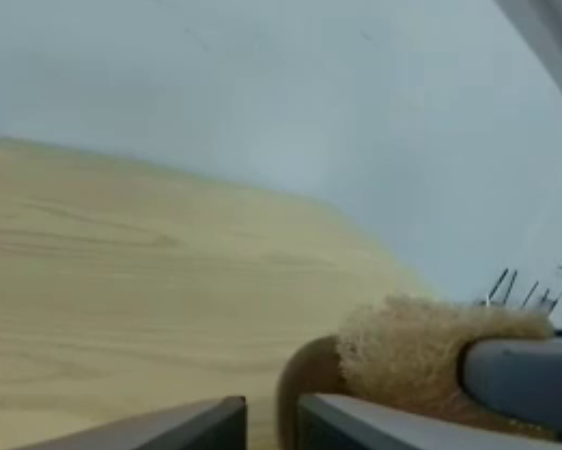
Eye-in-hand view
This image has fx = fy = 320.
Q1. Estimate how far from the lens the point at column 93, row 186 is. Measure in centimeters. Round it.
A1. 32cm.

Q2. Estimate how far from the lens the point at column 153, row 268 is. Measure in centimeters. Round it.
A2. 24cm.

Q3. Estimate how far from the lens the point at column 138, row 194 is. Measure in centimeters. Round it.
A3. 34cm.

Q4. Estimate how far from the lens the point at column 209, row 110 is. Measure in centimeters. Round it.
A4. 47cm.

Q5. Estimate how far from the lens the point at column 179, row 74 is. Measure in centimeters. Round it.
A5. 42cm.

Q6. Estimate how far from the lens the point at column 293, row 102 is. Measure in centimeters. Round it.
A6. 52cm.

